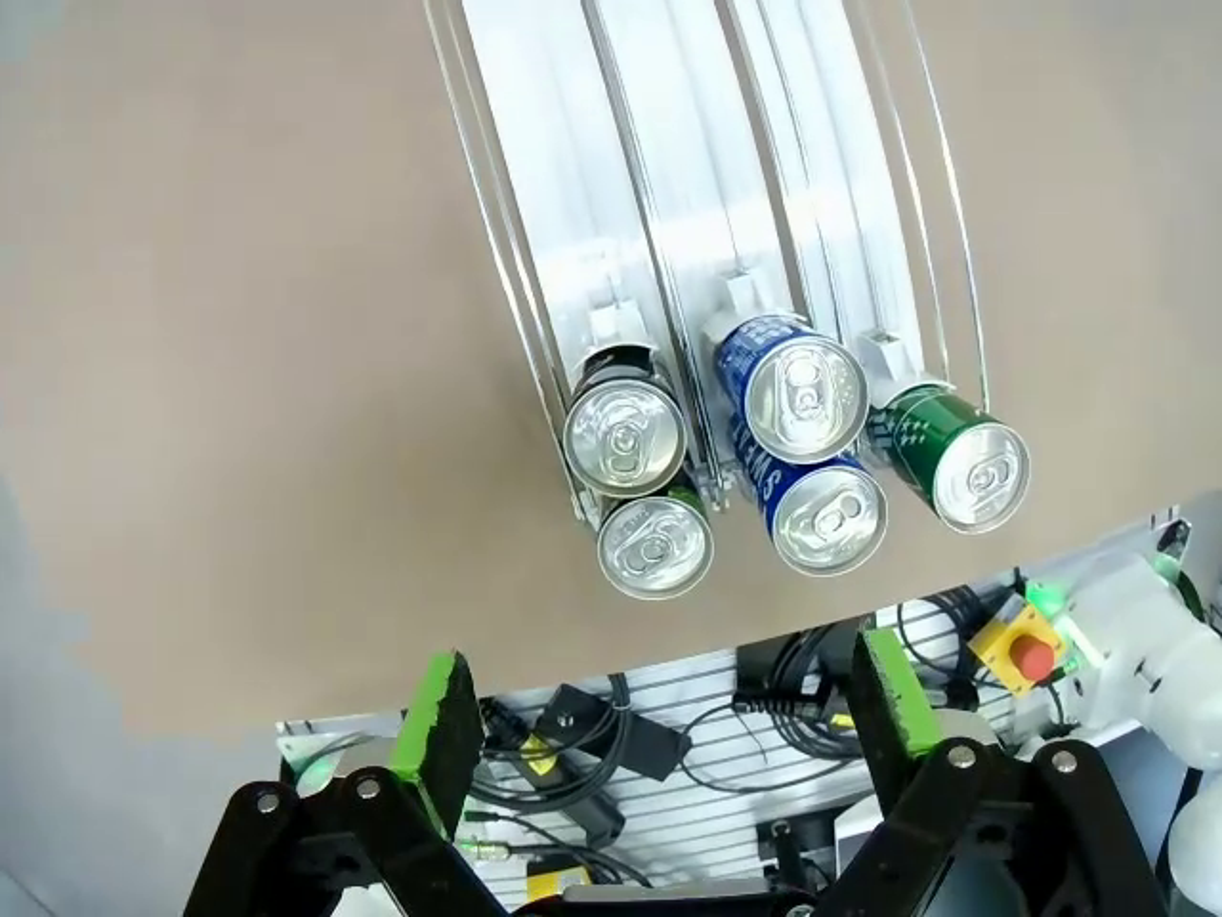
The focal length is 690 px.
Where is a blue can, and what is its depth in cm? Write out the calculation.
Position in the image: (791, 381)
Endpoints: (750, 428), (837, 342)
Size in pixels = sqrt((837 - 750)^2 + (428 - 342)^2) = 122 px
Physical size ≈ 5.0 cm
Distance = focal length * physical size / size in pixels = 690 * 5.0 / 122 = 28.3 cm
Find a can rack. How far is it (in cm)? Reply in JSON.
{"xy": [774, 134], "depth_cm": 35.3}
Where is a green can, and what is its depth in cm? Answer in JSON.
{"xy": [951, 453], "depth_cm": 27.2}
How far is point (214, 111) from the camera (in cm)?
34.8
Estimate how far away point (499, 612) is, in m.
0.463
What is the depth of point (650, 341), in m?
0.387
